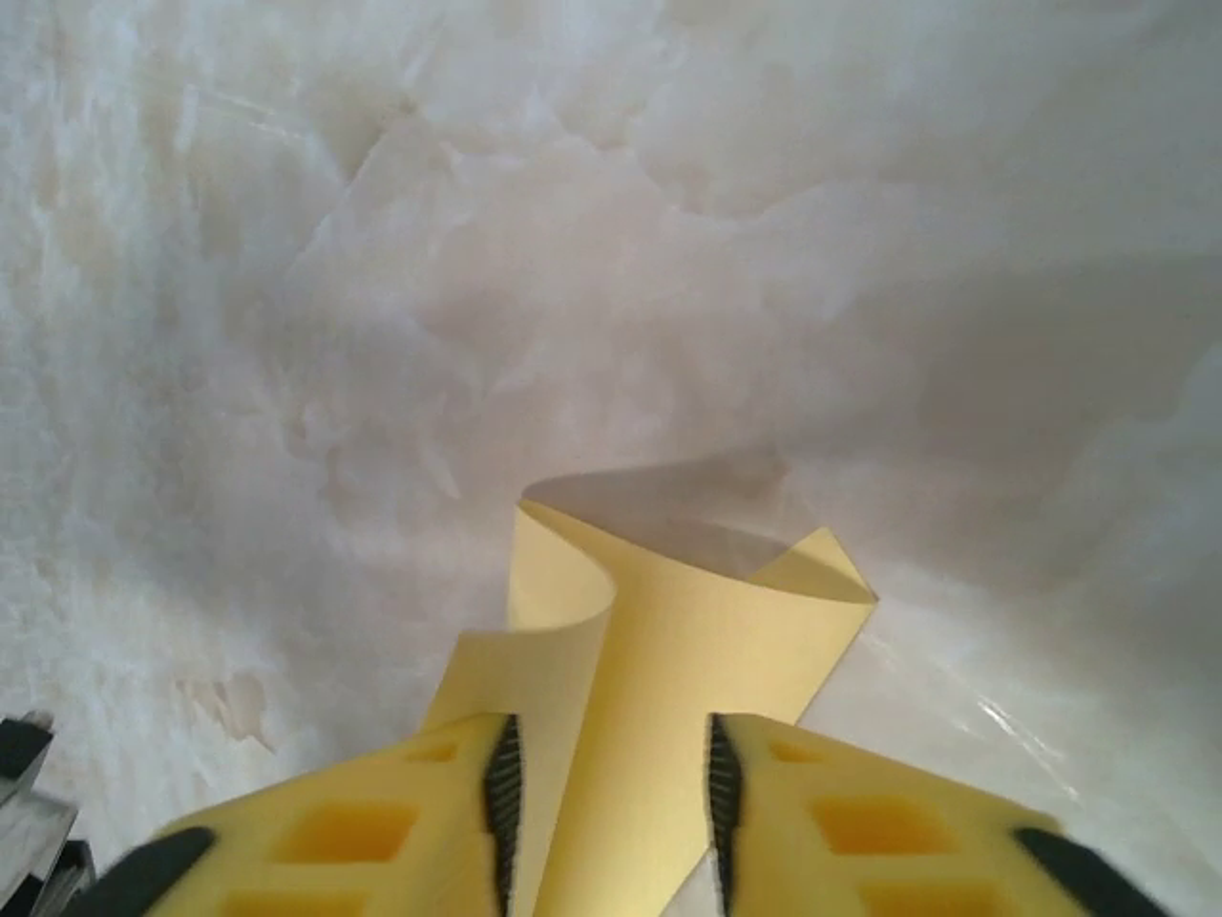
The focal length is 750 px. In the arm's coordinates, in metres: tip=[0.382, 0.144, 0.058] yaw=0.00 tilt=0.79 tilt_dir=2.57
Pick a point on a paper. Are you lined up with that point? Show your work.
Paper: pixel (631, 640)
Spot straight below the gripper: (789, 660)
Offset right in the image ≈ -0.034 m
Offset up in the image ≈ -0.002 m
Image right, in the arm's axes = (cos(yaw), sin(yaw)) = (cos(0.00), sin(0.00)) = (1.000, 0.000)
Image up, in the arm's axes = (-sin(yaw), cos(yaw)) = (0.000, 1.000)
Move = offset right · image right + offset up · image up = -0.034 · (1.000, 0.000) + (-0.002) · (0.000, 1.000) = (-0.034, -0.002) m
New position = tip + move = (0.382, 0.144) + (-0.034, -0.002) = (0.348, 0.142) m
Distance to move = √((-0.034)² + (-0.002)²) = 0.034 m
Lined up (within 0.02 m)? 0.034 ≥ 0.02, so no
